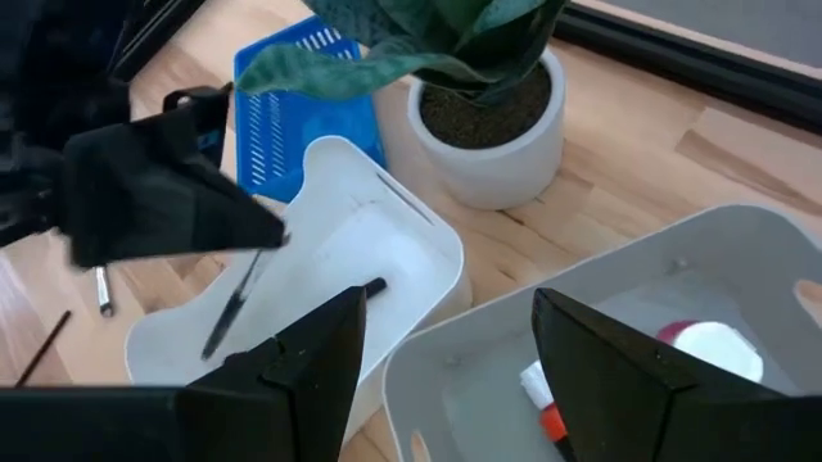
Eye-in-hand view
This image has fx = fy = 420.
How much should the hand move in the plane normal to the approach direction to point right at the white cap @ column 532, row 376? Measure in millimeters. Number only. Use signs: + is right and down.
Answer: (55, 98)
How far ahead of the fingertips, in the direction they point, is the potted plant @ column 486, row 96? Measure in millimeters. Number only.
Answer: 144
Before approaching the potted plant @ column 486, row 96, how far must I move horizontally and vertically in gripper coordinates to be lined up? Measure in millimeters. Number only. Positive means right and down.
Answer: (30, -45)
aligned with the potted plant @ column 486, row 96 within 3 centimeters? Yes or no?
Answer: No
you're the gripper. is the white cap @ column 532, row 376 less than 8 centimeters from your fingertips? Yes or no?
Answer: No
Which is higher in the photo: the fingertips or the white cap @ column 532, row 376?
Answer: The fingertips
